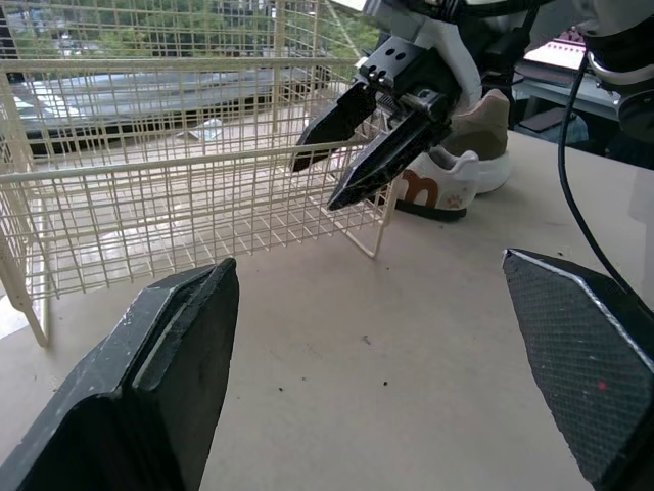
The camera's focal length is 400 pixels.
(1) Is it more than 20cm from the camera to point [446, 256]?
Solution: yes
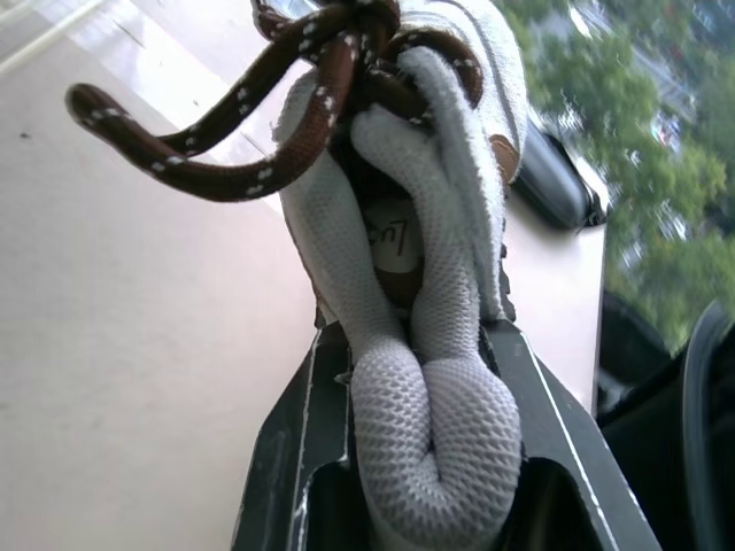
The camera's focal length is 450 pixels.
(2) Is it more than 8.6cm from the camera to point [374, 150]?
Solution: no
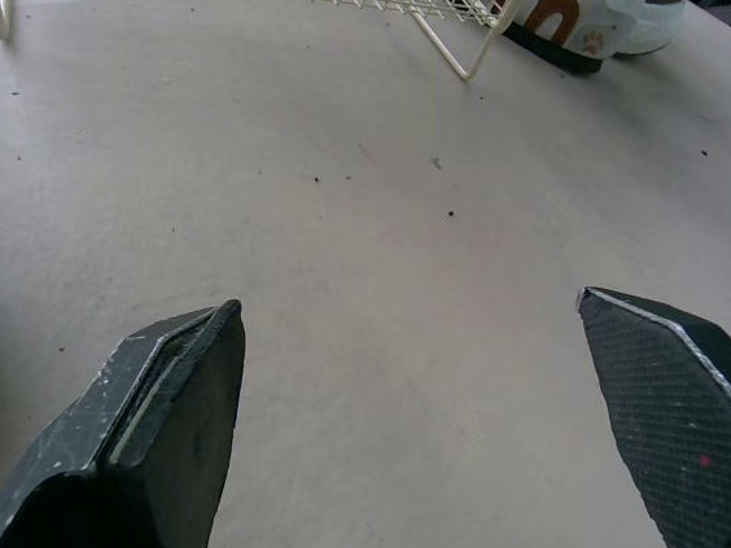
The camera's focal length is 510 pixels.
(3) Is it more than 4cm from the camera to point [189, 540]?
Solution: yes
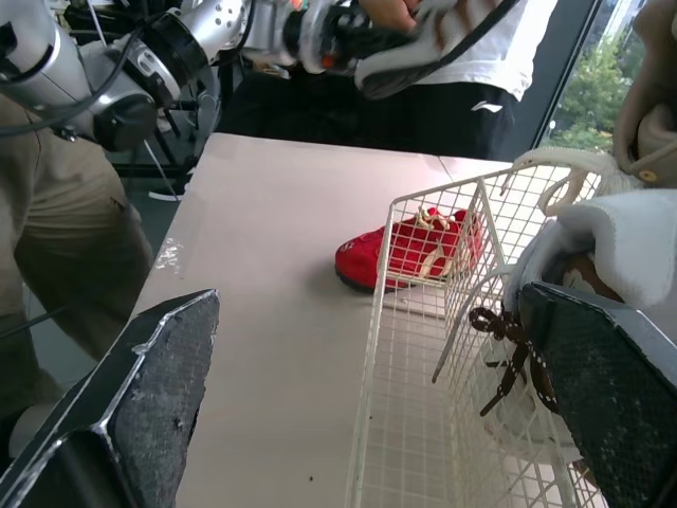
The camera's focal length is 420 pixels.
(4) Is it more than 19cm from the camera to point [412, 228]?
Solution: yes
